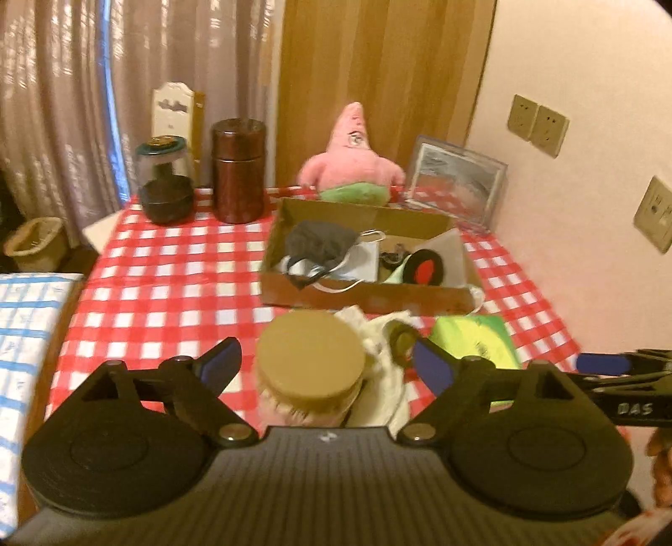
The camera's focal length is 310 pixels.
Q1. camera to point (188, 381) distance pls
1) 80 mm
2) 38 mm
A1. 1) 80 mm

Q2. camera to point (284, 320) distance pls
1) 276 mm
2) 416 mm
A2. 1) 276 mm

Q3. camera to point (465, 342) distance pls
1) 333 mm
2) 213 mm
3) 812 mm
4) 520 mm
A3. 1) 333 mm

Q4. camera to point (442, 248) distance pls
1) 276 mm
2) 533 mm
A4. 2) 533 mm

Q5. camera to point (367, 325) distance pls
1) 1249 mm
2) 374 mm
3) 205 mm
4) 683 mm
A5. 2) 374 mm

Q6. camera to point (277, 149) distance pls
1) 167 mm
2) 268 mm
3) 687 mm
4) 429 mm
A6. 3) 687 mm

